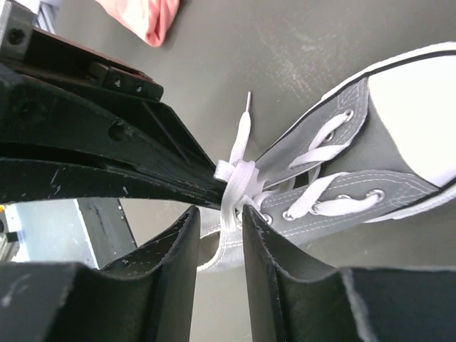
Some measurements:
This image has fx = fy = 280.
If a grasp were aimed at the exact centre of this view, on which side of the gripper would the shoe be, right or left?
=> right
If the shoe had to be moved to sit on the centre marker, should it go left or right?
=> left
